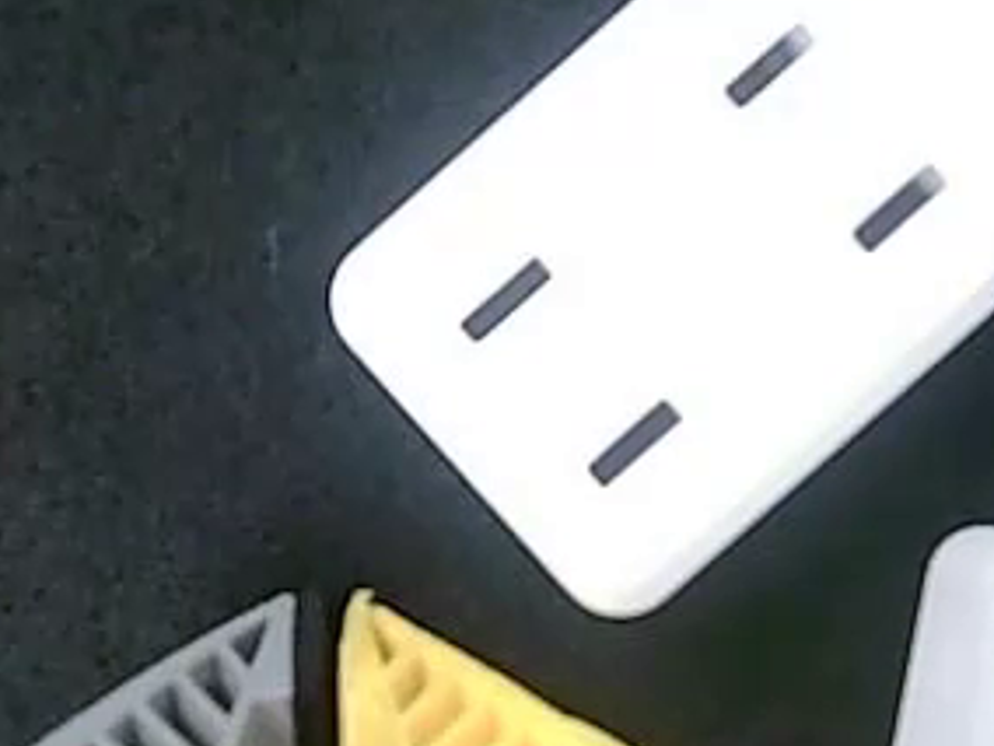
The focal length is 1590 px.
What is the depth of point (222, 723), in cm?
10.6
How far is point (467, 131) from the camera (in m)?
0.119
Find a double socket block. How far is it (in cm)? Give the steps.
Position in the image: (747, 264)
Opposite edges: (623, 6), (937, 359)
Apparent size = sqrt((937 - 623)^2 + (359 - 6)^2) = 472 px
Physical size: about 2.9 cm
Distance = focal length * physical size / apparent size = 1590 * 2.9 / 472 = 9.8 cm
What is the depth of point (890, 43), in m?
0.098
